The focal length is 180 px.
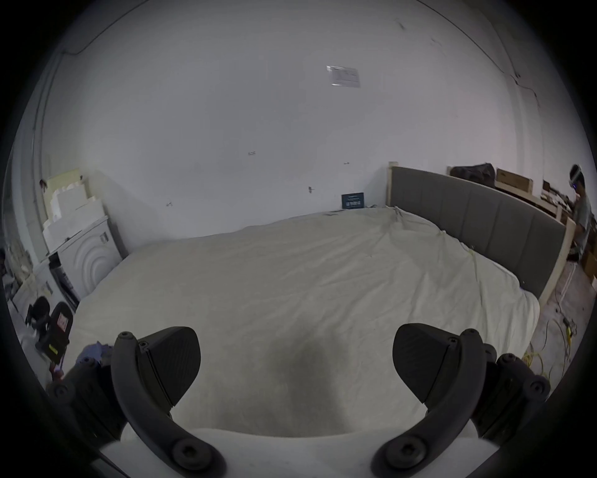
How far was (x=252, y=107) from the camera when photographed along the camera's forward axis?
0.85 meters

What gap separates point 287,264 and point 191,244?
2.277 ft

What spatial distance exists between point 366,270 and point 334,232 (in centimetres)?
33.0

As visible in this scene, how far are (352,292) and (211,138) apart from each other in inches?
43.85

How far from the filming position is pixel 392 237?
2.452 feet

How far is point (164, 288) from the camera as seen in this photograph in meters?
0.58

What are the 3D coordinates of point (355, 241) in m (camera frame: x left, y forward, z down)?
(-0.255, 0.770, 0.008)

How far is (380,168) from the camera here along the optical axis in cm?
115.8

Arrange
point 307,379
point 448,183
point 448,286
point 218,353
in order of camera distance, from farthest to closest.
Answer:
point 448,183, point 448,286, point 218,353, point 307,379

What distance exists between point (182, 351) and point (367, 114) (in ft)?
4.60

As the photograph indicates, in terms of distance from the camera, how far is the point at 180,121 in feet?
2.57

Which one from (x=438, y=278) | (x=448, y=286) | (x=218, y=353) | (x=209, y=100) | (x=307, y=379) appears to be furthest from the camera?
(x=209, y=100)

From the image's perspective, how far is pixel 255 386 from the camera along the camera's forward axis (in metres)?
0.28

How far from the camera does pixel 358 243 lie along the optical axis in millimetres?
750

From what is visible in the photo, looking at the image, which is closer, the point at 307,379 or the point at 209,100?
the point at 307,379

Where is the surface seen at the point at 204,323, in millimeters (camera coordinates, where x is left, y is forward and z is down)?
(277, 437, 247)

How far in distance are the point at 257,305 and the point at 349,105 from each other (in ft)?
4.15

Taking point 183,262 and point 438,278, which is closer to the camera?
point 438,278

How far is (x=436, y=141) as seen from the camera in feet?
3.67

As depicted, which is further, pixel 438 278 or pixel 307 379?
pixel 438 278

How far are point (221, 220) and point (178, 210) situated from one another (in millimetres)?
329

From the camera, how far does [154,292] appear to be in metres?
0.55

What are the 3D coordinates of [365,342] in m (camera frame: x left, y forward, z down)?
(-0.159, 0.358, 0.247)
